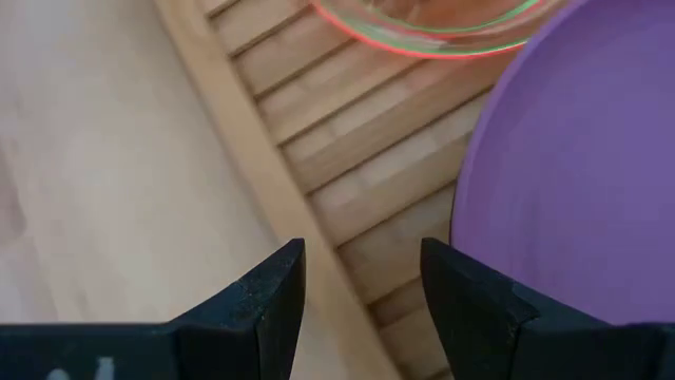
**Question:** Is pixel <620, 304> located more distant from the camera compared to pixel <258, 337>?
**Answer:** Yep.

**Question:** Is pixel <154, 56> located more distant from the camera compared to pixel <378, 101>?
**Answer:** Yep.

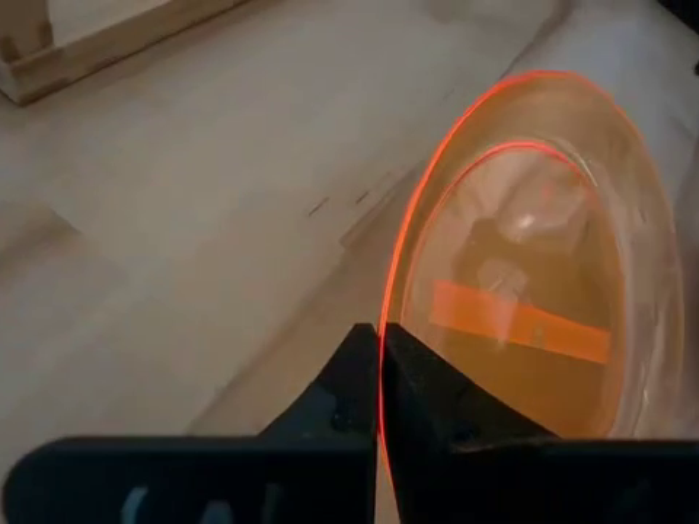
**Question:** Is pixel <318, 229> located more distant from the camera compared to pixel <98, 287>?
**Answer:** Yep.

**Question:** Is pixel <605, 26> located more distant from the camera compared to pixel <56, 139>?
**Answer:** Yep.

